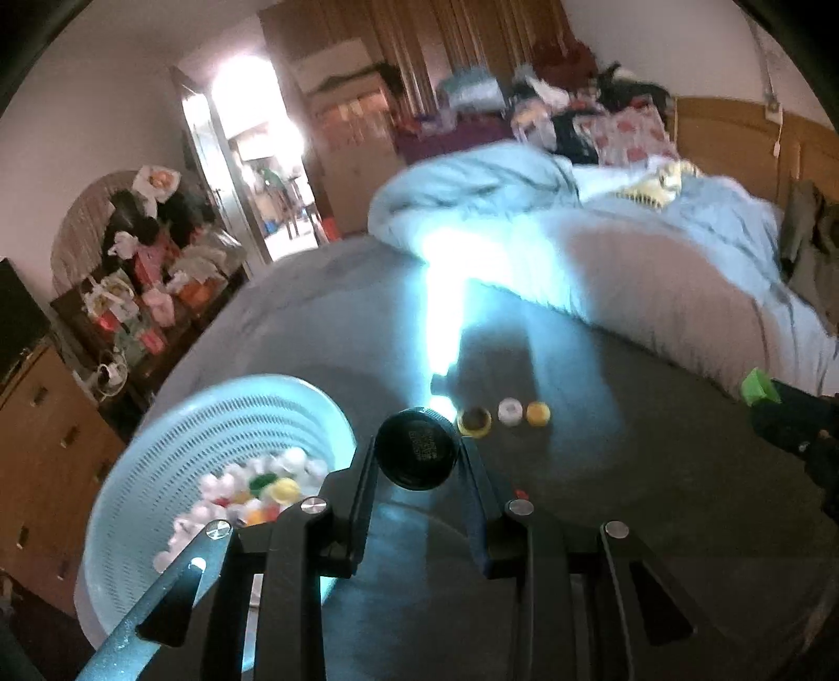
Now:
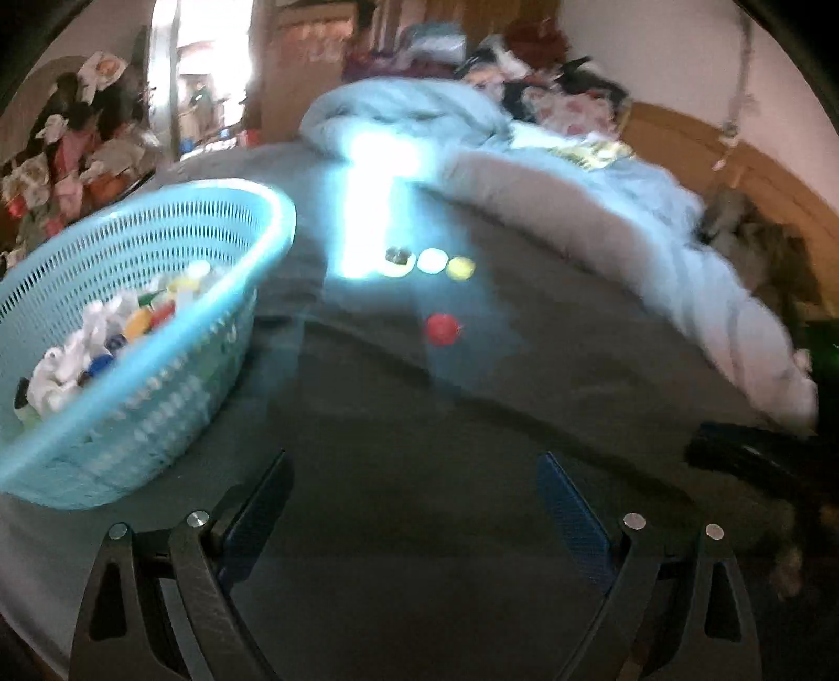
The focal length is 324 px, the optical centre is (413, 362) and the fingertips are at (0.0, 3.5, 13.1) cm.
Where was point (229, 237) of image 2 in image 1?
[310, 432]
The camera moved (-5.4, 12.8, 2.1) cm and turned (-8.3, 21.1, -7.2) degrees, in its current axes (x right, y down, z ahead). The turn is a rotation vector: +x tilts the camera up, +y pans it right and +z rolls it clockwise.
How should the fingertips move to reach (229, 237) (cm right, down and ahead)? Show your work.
In image 1: (310, 432)
Lens distortion: too large to triangulate
Depth ≈ 25.0 cm
Right of the camera ≈ -17.2 cm
Down from the camera ≈ -11.7 cm
Offset = (right, down, depth) - fingertips = (-17.2, -11.7, 25.0) - (0.0, 3.5, 13.1) = (-17.2, -15.2, 11.9) cm
Between the fingers? no
